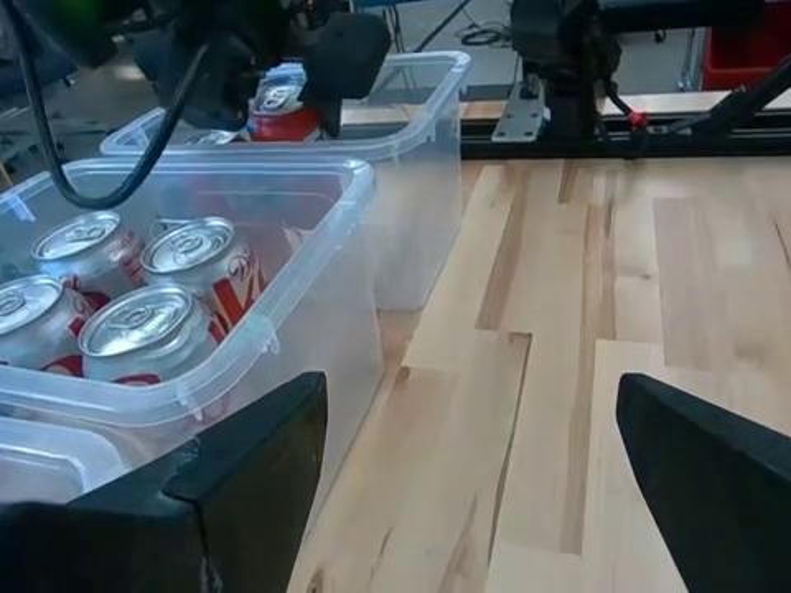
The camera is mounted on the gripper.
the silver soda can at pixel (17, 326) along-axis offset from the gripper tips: 15.0 centimeters
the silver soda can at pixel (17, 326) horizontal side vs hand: left
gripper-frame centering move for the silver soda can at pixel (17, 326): 21.8 centimeters to the left, 4.8 centimeters down
